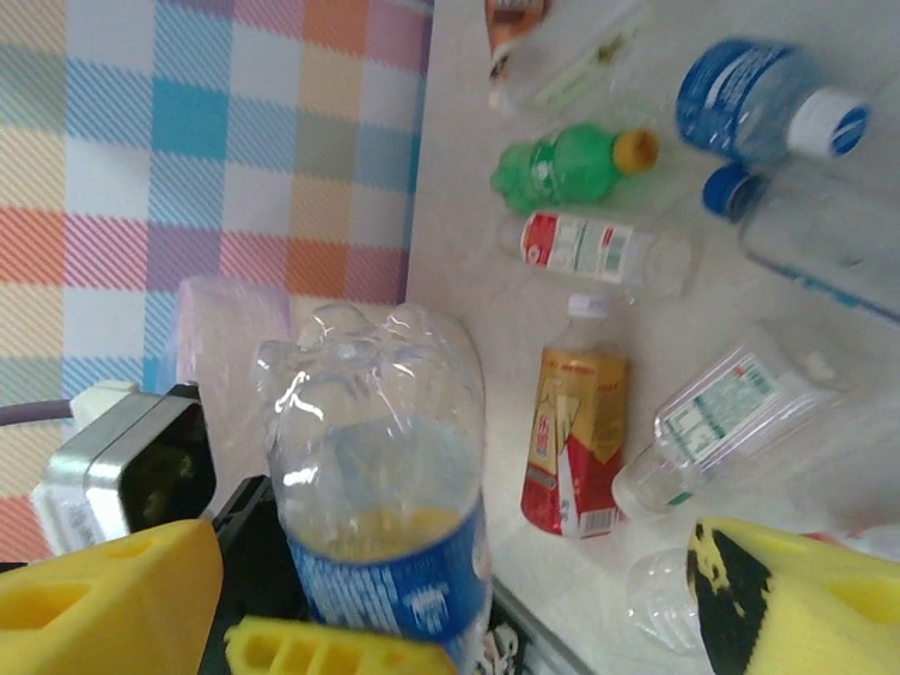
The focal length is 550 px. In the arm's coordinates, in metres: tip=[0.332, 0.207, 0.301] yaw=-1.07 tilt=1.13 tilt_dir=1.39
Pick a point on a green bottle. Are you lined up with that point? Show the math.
Green bottle: pixel (573, 168)
Spot straight below the gripper: right of the image
Error right in the image ≈ -0.208 m
Error up in the image ≈ 0.211 m
Image right, in the arm's axes = (cos(yaw), sin(yaw)) = (cos(-1.07), sin(-1.07)) = (0.480, -0.877)
Image up, in the arm's axes = (-sin(yaw), cos(yaw)) = (0.877, 0.480)
Move = error right × image right + error up × image up = -0.208 × (0.480, -0.877) + 0.211 × (0.877, 0.480) = (0.085, 0.284) m
Goal = tip + move = (0.332, 0.207) + (0.085, 0.284) = (0.417, 0.491) m
Length of the move = √(0.085² + 0.284²) = 0.296 m
Lined up (within 0.02 m)? 0.296 ≥ 0.02, so no
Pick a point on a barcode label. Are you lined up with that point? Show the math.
Barcode label: pixel (595, 521)
Spot straight below the gripper: right of the image
Error right in the image ≈ -0.228 m
Error up in the image ≈ -0.053 m
Image right, in the arm's axes = (cos(yaw), sin(yaw)) = (cos(-1.07), sin(-1.07)) = (0.480, -0.877)
Image up, in the arm's axes = (-sin(yaw), cos(yaw)) = (0.877, 0.480)
Move = error right × image right + error up × image up = -0.228 × (0.480, -0.877) + (-0.053) × (0.877, 0.480) = (-0.156, 0.175) m
Goal = tip + move = (0.332, 0.207) + (-0.156, 0.175) = (0.176, 0.382) m
Length of the move = √((-0.156)² + 0.175²) = 0.234 m
Lined up (within 0.02 m)? 0.234 ≥ 0.02, so no
